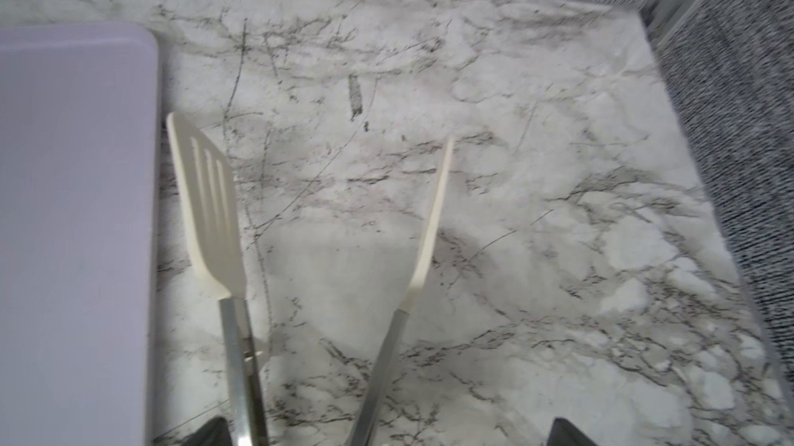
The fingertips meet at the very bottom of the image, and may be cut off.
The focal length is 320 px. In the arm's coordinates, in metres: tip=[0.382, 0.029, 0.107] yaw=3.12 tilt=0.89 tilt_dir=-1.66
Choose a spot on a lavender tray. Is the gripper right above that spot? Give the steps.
Lavender tray: at (45, 228)
Where the gripper would land: (374, 426)
Offset right in the image: about -0.201 m
Offset up in the image: about 0.102 m
Image right, in the arm's axes = (cos(yaw), sin(yaw)) = (cos(3.12), sin(3.12)) = (-1.000, 0.022)
Image up, in the arm's axes = (-sin(yaw), cos(yaw)) = (-0.022, -1.000)
Move = offset right * image right + offset up * image up = -0.201 * (-1.000, 0.022) + 0.102 * (-0.022, -1.000) = (0.199, -0.106) m
Goal = tip + move = (0.382, 0.029) + (0.199, -0.106) = (0.581, -0.077) m
Distance to move = sqrt(0.199^2 + (-0.106)^2) = 0.225 m
Lined up (within 0.02 m)? 0.225 >= 0.02, so no
